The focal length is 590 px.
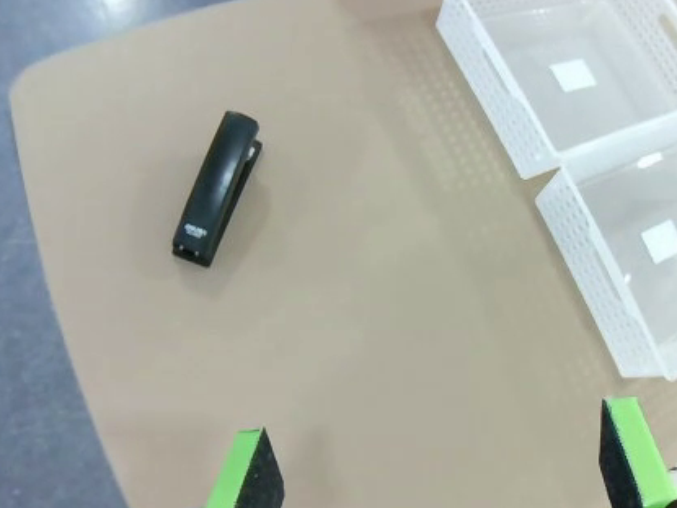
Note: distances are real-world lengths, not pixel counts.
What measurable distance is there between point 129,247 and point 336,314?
17.9cm

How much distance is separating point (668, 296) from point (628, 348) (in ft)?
0.365

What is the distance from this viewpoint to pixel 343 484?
439 millimetres

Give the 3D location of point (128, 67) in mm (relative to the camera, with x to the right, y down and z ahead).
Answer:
(-200, -173, 515)

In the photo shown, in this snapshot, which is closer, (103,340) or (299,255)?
(103,340)

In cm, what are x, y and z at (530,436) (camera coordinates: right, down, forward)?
(16.5, 15.9, 47.6)

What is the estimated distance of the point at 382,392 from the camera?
468mm

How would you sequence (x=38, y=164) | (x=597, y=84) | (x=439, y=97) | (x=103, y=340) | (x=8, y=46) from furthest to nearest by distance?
(x=8, y=46) → (x=597, y=84) → (x=439, y=97) → (x=38, y=164) → (x=103, y=340)

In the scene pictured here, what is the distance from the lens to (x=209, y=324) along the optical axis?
0.460m

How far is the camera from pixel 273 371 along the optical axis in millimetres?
457

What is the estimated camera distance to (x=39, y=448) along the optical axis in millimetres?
1189

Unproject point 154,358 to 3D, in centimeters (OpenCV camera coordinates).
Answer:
(-14.5, 8.1, 44.4)

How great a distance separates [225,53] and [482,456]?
0.432 metres

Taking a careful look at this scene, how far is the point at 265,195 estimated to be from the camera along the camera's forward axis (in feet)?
1.643

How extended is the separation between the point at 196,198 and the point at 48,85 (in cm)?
20.8

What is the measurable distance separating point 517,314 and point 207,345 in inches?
10.59

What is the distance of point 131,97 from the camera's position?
0.506 metres

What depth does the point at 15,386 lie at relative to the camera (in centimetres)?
122.1

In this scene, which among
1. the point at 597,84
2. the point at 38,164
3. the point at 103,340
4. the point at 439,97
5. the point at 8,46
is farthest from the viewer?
the point at 8,46

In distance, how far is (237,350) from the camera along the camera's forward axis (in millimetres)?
458

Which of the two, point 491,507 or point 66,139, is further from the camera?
point 66,139

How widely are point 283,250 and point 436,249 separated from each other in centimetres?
13.4

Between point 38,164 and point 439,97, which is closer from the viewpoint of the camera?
point 38,164
